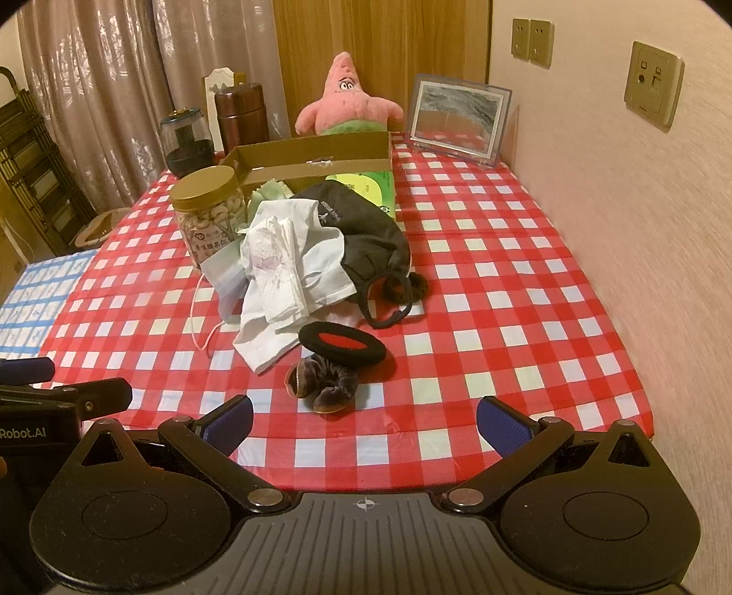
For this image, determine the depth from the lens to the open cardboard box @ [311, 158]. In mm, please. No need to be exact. 665
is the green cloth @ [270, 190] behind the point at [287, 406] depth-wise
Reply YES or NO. YES.
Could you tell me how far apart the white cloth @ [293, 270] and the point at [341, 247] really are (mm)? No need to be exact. 56
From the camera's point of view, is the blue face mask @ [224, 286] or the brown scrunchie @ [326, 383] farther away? blue face mask
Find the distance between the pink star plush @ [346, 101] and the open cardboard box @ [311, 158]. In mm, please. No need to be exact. 145
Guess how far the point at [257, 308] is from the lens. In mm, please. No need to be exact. 375
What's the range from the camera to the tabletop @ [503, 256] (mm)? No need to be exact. 442
